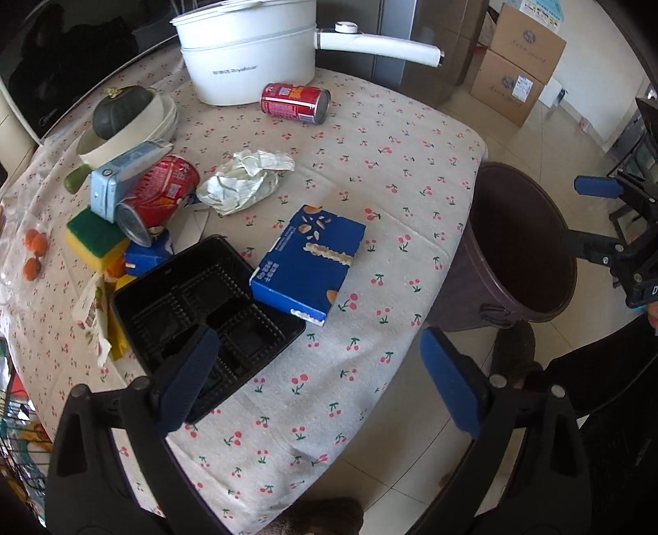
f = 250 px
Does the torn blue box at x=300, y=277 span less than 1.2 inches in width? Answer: nope
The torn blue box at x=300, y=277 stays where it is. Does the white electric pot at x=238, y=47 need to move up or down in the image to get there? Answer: down
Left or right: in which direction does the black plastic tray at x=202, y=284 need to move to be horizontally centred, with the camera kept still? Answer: right
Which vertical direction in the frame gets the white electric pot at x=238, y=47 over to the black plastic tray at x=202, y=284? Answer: down
